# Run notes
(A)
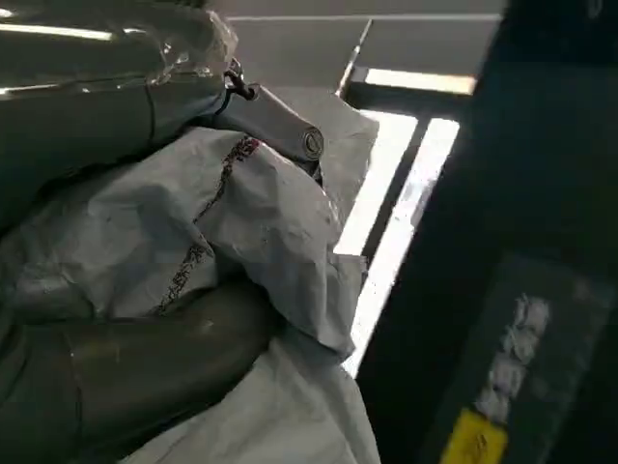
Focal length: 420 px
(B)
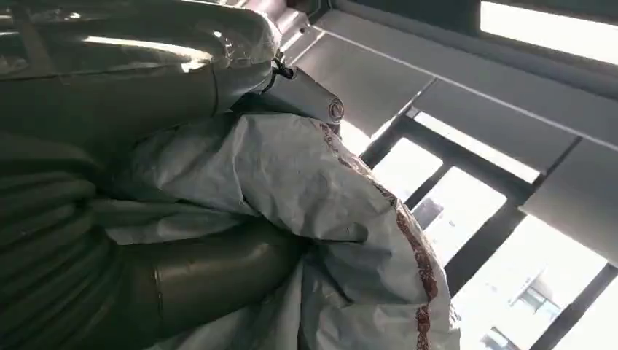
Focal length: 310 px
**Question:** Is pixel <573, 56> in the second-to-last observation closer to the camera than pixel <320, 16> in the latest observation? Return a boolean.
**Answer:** True

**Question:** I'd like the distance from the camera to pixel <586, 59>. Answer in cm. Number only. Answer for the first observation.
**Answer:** 23.7

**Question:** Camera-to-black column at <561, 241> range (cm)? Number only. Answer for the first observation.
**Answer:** 21.5

